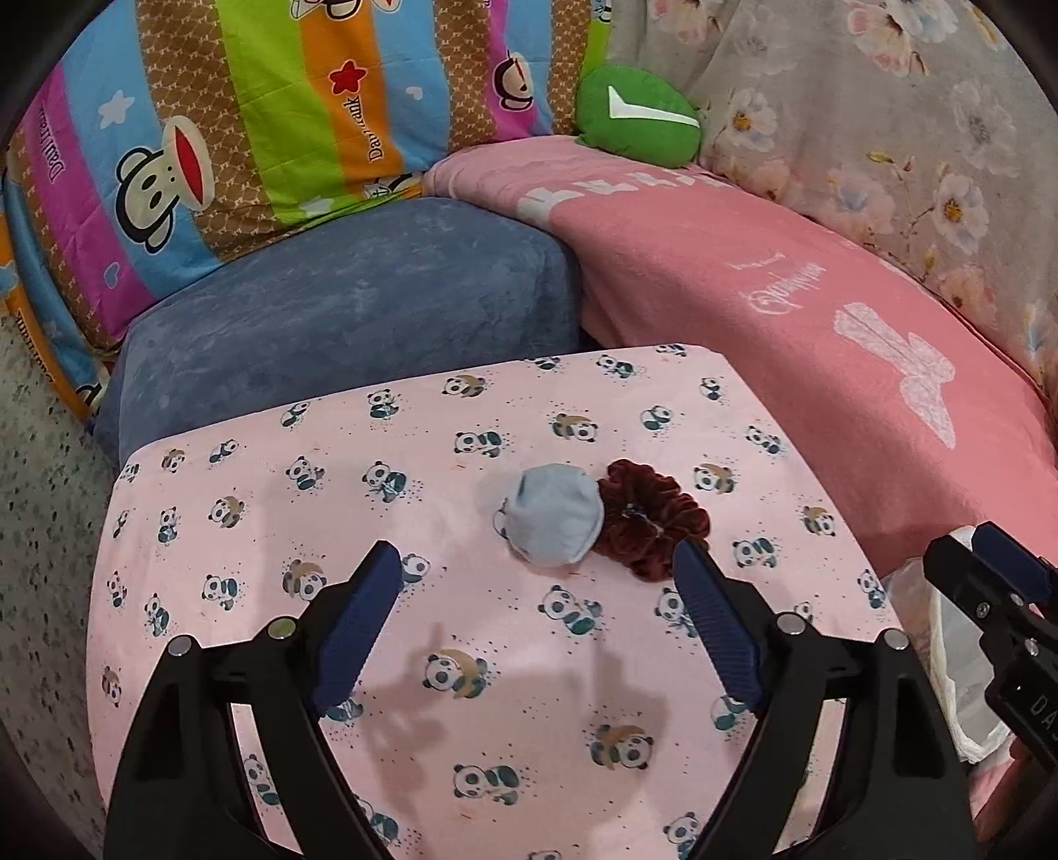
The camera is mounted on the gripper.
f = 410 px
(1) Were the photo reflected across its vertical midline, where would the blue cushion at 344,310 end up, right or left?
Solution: right
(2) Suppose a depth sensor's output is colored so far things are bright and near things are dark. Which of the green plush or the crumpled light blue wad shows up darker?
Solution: the crumpled light blue wad
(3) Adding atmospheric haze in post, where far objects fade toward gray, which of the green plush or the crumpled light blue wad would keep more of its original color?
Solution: the crumpled light blue wad
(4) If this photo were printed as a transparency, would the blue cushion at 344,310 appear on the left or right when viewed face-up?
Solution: left
